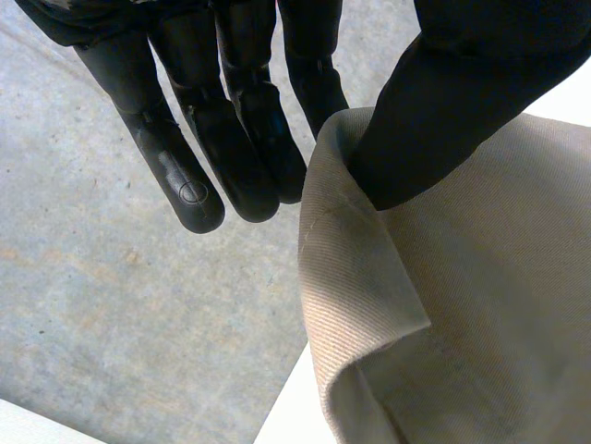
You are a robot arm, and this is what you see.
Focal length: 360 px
- Camera-to-surface at (211, 314) range? Give it in cm.
- 74.7 centimeters
- How far into the scene is the surface at (70, 369), counting from the camera? Give it in cm.
- 67.0 centimeters
- Estimate the true distance between the surface at (563, 104) and the surface at (70, 369). Give it in cm.
- 91.8 centimeters
- Compute the depth of the surface at (244, 376) in camera coordinates. Give it in cm.
- 76.0 centimeters
- How far is the surface at (211, 314) from the surface at (6, 332)? Give it in cm.
- 36.1 centimeters
- Work out which of the surface at (6, 332) and the surface at (563, 104) is closer to the camera.
- The surface at (563, 104)
- For the log: distance between the surface at (244, 376) and the surface at (93, 244)? Give it in cm.
- 40.2 centimeters
